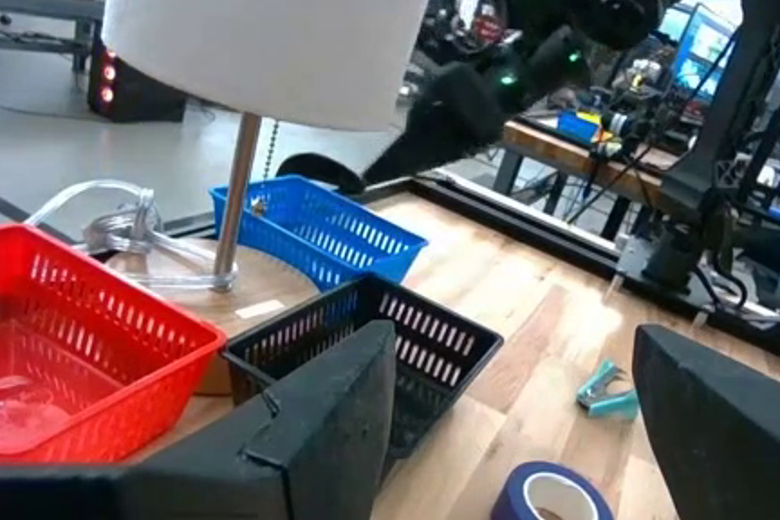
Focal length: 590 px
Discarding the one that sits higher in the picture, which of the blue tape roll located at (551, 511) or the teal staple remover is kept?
the blue tape roll
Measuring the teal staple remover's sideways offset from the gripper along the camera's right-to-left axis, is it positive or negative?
negative
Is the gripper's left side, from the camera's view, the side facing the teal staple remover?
no
